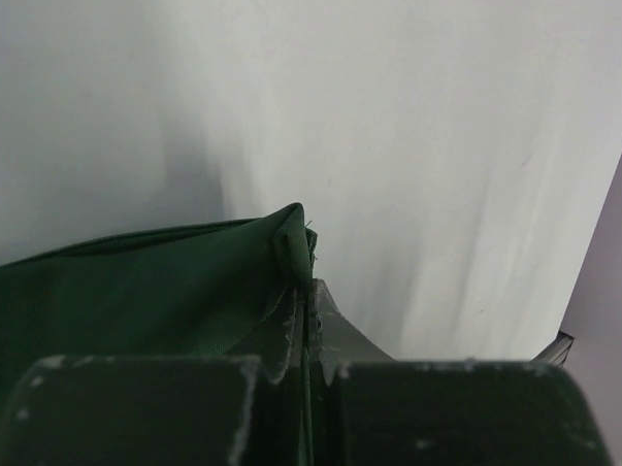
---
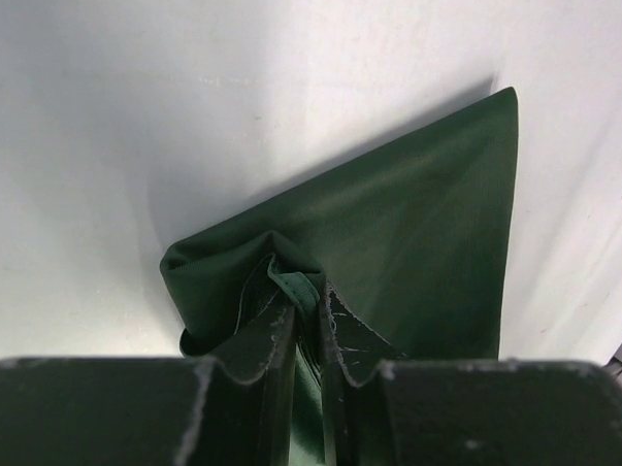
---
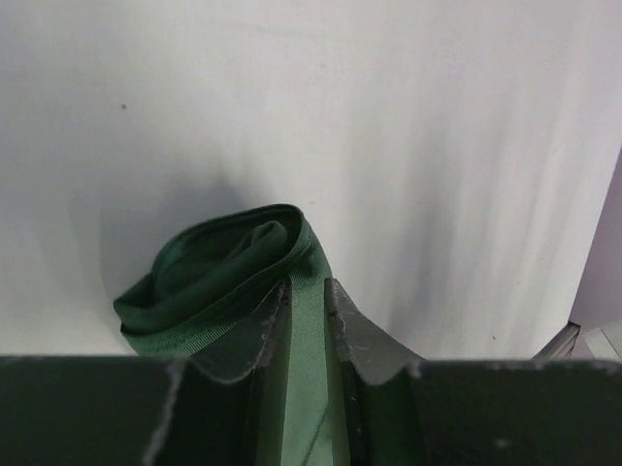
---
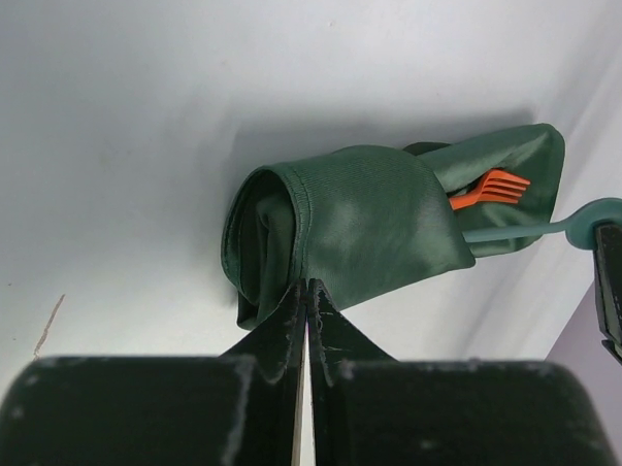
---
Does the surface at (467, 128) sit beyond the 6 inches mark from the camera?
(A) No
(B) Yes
(B) Yes
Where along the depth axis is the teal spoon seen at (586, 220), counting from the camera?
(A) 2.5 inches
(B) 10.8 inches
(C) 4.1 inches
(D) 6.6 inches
(B) 10.8 inches
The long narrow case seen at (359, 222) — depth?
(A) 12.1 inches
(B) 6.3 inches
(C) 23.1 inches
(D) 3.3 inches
(B) 6.3 inches
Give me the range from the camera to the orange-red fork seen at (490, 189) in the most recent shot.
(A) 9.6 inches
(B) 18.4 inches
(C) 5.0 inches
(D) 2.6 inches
(A) 9.6 inches
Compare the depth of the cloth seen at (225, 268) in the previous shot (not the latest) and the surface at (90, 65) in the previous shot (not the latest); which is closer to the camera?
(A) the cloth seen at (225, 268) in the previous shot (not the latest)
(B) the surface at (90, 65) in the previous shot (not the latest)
(B) the surface at (90, 65) in the previous shot (not the latest)
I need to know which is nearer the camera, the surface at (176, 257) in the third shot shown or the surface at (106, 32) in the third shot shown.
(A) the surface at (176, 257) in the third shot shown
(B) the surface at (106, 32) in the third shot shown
(B) the surface at (106, 32) in the third shot shown
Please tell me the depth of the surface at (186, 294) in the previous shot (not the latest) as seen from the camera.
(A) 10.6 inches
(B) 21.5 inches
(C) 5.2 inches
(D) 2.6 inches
(C) 5.2 inches
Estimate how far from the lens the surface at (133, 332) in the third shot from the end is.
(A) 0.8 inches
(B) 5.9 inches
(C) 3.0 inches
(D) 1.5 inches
(B) 5.9 inches
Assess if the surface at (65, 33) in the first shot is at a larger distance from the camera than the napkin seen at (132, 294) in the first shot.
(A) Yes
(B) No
(B) No
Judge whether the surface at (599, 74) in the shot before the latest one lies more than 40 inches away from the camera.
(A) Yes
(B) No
(B) No
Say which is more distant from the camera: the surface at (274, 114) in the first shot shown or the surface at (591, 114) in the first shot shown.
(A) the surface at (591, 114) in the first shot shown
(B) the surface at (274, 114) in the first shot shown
(A) the surface at (591, 114) in the first shot shown
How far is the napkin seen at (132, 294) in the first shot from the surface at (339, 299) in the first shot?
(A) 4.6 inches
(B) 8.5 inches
(A) 4.6 inches
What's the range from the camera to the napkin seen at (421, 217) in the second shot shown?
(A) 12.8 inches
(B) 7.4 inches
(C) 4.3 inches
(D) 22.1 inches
(B) 7.4 inches
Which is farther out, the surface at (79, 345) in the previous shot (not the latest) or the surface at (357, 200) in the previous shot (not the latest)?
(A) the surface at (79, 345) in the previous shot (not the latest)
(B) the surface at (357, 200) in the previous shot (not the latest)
(B) the surface at (357, 200) in the previous shot (not the latest)
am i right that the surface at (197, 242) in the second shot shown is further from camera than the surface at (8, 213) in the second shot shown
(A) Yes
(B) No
(A) Yes
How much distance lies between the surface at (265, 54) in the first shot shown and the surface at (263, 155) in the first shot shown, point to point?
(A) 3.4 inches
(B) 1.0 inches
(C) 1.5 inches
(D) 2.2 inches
(C) 1.5 inches
